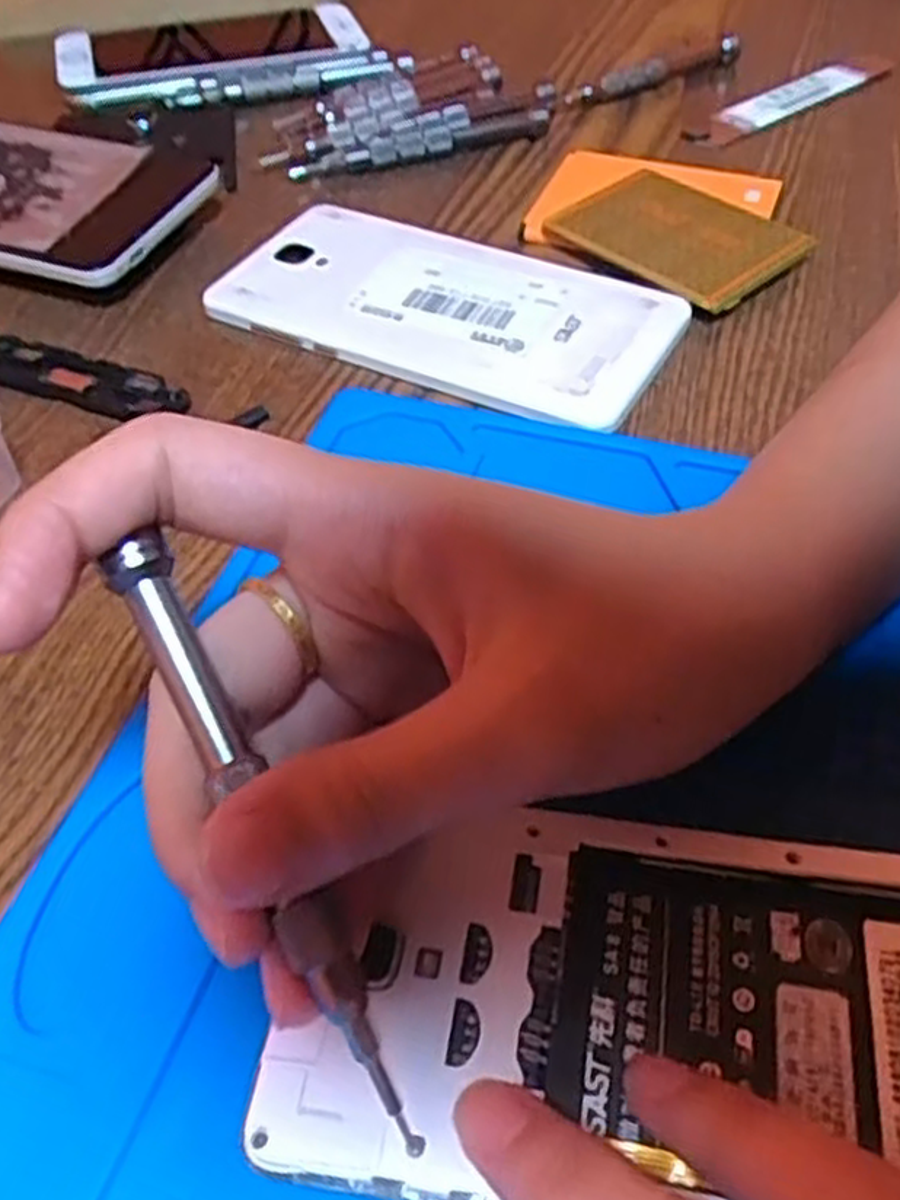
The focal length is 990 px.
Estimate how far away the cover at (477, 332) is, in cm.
31.6
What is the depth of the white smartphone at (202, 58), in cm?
44.0
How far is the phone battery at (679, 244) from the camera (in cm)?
33.5
